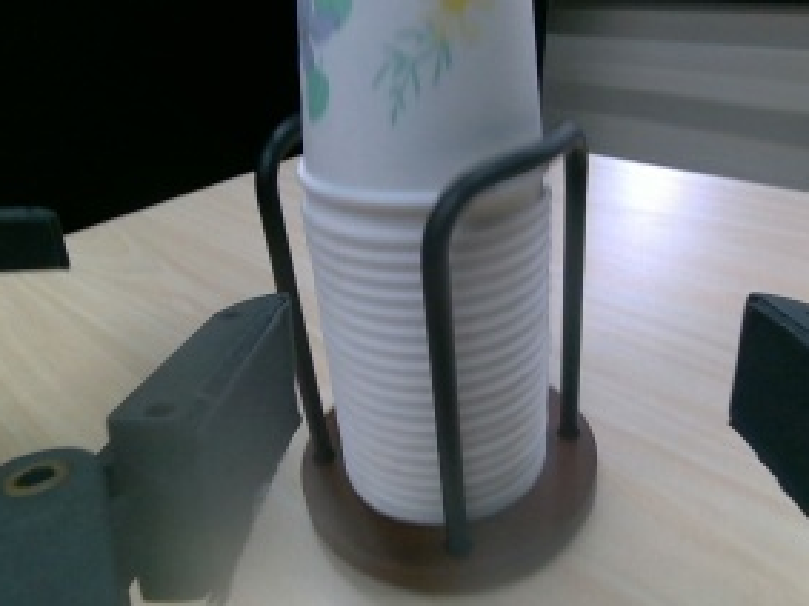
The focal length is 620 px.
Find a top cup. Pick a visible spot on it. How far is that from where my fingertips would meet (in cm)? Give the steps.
Where the fingertips would meet: pixel (508, 326), depth ≈ 11.2 cm
Top cup: pixel (421, 92), depth ≈ 14.1 cm
Forward = object depth - fingertip depth = 14.1 - 11.2 = 2.9 cm
Right of the fingertips ≈ -1.7 cm
Down from the fingertips ≈ -5.1 cm
Total distance = √(forward² + right² + down²) = √(2.9² + (-1.7)² + (-5.1)²) = 6.1 cm
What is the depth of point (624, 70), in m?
1.623
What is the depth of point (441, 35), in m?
0.137
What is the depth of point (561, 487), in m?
0.208
